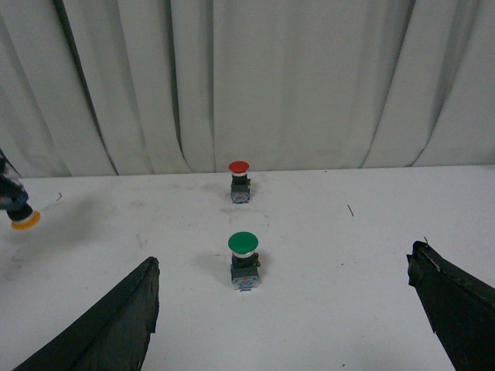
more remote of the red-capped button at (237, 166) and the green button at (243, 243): red-capped button
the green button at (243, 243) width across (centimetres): 3.8
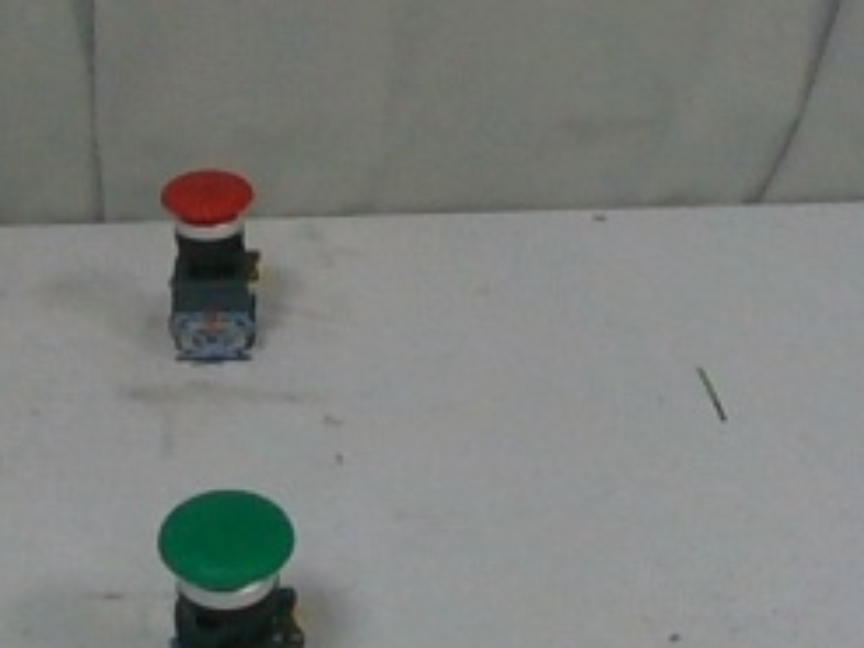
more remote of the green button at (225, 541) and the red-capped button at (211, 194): red-capped button
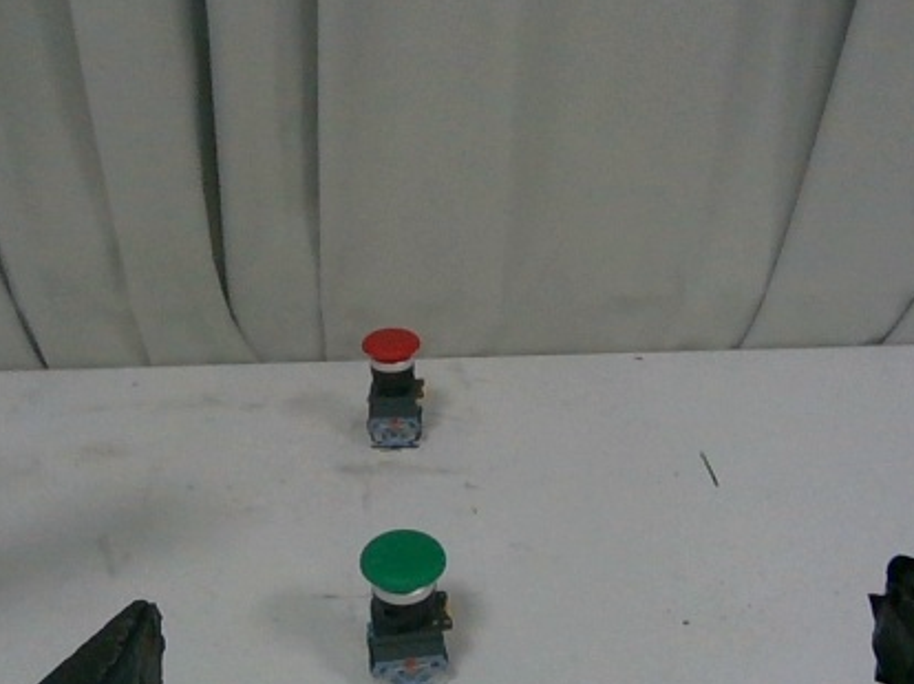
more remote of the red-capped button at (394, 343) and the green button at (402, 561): red-capped button
